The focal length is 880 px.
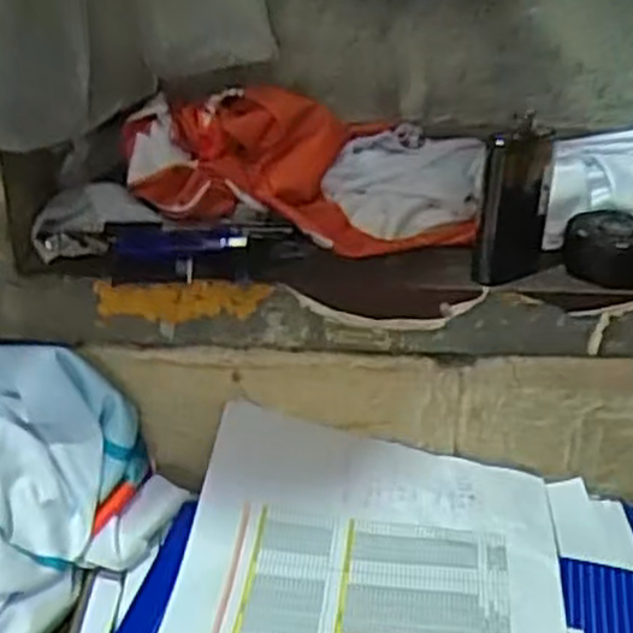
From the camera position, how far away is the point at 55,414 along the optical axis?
0.539 metres

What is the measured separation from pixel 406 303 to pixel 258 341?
0.093 meters

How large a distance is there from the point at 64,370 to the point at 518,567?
11.48 inches

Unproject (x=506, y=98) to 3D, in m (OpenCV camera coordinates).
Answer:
(0.122, -0.140, 0.553)

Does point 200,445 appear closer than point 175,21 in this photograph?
No

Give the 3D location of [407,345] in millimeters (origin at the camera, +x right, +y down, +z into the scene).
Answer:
(56, 18, 538)

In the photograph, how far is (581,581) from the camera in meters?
0.506

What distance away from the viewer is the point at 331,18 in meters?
0.522

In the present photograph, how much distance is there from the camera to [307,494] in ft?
1.814

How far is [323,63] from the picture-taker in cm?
52.2

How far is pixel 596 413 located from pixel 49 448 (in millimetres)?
345

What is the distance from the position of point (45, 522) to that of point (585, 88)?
422 mm

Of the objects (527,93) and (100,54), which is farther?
(527,93)

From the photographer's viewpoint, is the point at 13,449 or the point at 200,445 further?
the point at 200,445

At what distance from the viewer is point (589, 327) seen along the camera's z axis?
0.526 metres

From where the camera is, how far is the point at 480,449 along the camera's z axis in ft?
1.918

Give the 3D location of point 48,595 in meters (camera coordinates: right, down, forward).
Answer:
(-0.150, 0.156, 0.503)

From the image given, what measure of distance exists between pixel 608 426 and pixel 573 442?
0.082ft

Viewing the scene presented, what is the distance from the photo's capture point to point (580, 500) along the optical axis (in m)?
0.584

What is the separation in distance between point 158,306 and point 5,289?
0.088 metres

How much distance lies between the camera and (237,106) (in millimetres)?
531
